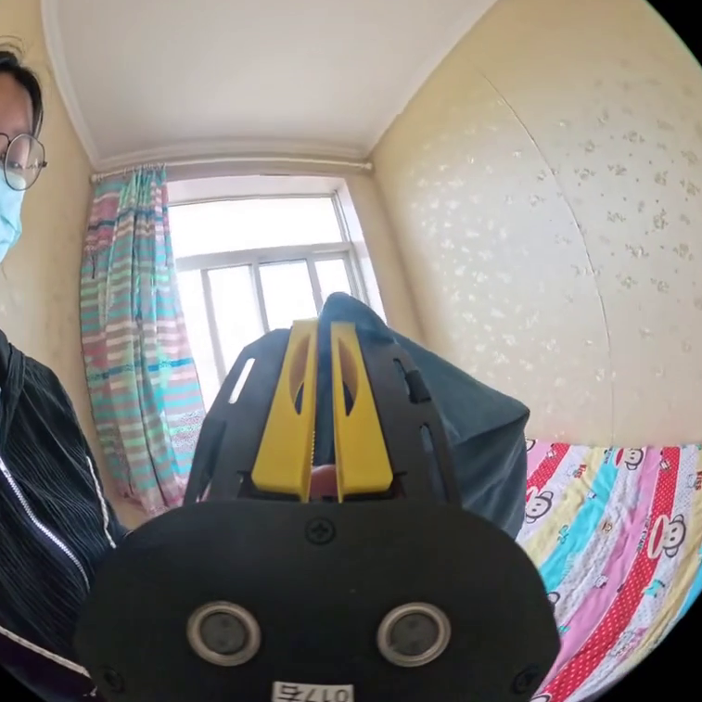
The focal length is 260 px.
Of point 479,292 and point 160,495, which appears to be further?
point 479,292

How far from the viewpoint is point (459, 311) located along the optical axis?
1.812 m

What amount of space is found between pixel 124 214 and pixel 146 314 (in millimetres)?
732

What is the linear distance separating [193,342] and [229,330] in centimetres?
28.3

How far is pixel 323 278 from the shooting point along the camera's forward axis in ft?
7.051

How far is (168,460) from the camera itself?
1179 mm

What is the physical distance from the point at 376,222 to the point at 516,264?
1306 millimetres

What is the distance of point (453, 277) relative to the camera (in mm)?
1783

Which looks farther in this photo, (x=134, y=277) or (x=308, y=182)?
(x=308, y=182)

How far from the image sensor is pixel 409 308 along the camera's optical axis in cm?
221.3

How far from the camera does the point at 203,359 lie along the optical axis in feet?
5.463

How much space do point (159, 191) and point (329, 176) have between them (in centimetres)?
143.3

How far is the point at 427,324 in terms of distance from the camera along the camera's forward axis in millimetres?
2137

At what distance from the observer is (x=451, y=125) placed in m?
1.335

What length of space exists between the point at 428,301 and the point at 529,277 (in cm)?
88.0

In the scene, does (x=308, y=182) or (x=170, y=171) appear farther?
(x=308, y=182)

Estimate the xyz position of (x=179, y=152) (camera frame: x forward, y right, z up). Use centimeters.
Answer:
(136.3, -131.0, 154.6)

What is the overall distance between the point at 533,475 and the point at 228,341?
81.99 inches

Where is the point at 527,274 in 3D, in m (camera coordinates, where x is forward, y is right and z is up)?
(1.294, 1.040, 0.421)

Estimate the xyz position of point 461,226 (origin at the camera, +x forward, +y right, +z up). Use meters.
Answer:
(1.600, 0.786, 0.839)

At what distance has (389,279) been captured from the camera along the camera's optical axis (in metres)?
2.166
